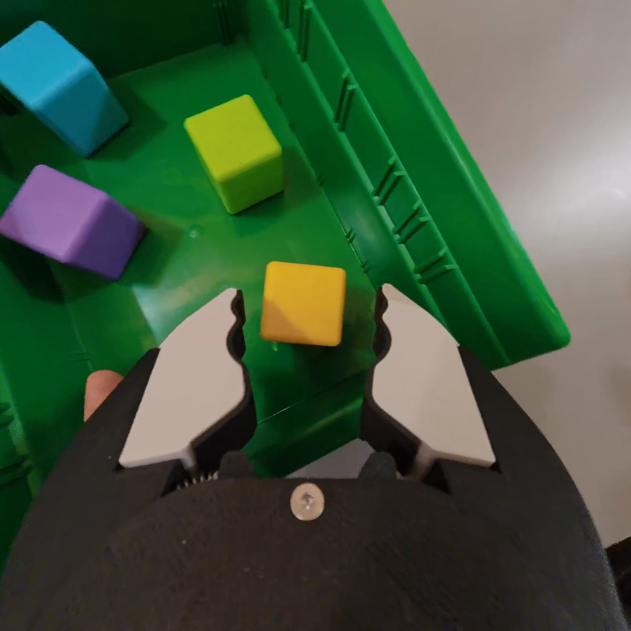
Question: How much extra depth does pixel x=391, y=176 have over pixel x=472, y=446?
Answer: Approx. 6.5 cm.

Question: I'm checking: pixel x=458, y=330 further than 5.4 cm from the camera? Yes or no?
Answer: Yes.

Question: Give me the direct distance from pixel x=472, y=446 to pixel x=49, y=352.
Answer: Approx. 19.8 cm.

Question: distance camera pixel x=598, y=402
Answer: Approx. 19.5 cm.

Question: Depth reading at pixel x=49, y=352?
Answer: Approx. 15.1 cm.

